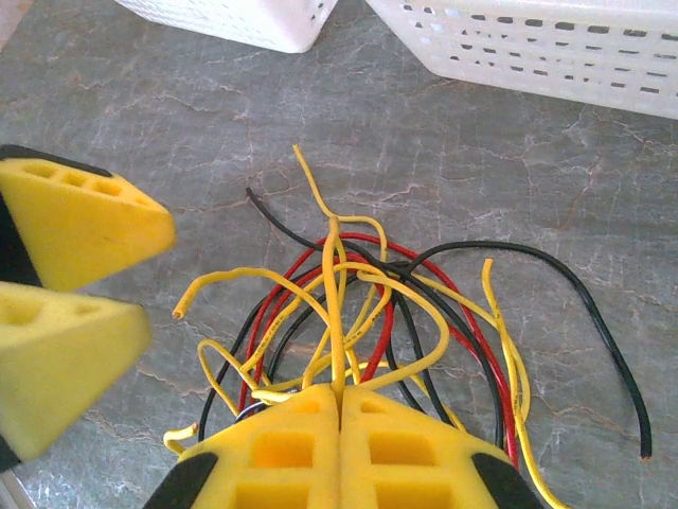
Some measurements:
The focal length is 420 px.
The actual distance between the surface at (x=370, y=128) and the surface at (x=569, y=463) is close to 195mm.
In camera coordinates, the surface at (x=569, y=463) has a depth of 166mm.
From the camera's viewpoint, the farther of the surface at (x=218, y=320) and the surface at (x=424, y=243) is the surface at (x=218, y=320).
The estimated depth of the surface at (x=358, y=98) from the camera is 260mm.
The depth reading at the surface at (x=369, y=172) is 241mm.
